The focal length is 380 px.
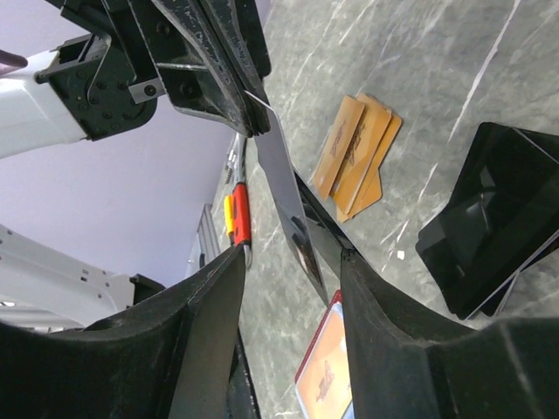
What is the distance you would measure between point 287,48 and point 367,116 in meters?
0.26

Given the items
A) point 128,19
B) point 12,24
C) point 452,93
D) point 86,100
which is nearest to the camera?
point 128,19

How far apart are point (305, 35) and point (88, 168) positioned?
0.47 meters

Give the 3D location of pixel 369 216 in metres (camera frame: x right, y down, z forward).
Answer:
(0.067, 0.005, 0.277)

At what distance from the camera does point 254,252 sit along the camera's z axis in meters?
0.50

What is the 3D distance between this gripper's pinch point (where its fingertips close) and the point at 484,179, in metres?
0.11

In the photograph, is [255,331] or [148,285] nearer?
[255,331]

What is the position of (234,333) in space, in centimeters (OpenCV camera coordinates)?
(-1.4, 4.0, 12.4)

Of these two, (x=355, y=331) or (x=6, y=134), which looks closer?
(x=355, y=331)

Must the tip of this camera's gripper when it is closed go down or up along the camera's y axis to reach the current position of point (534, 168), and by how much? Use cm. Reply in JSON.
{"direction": "up", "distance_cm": 3.7}

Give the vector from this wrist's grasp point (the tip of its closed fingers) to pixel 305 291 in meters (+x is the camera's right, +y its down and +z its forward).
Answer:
(0.020, 0.059, 0.203)

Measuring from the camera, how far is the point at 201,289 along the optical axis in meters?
0.10

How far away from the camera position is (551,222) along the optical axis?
0.15 meters

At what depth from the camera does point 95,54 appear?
0.27 m

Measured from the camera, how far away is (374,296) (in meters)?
0.09

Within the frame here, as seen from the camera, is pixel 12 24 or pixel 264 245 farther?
pixel 12 24

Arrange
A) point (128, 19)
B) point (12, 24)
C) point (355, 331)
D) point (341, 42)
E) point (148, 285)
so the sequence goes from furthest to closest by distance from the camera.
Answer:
point (12, 24) → point (148, 285) → point (341, 42) → point (128, 19) → point (355, 331)

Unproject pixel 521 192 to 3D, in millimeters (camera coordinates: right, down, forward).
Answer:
(112, -8, 167)

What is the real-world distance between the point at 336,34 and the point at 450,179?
9.15 inches

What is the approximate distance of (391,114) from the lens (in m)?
0.27

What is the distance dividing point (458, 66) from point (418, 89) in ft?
0.11

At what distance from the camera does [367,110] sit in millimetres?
293

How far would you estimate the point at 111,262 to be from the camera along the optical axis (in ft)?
2.68

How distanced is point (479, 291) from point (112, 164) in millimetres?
679

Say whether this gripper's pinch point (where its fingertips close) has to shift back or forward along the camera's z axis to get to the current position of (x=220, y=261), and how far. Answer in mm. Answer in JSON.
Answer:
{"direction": "back", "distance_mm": 24}

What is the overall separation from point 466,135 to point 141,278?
0.45 metres

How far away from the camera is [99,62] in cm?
26.5
